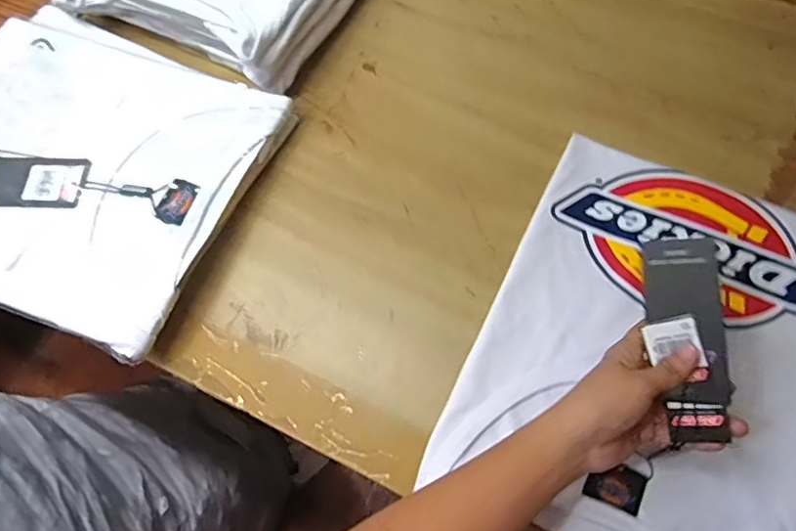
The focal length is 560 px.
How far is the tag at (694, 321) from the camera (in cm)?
37.7
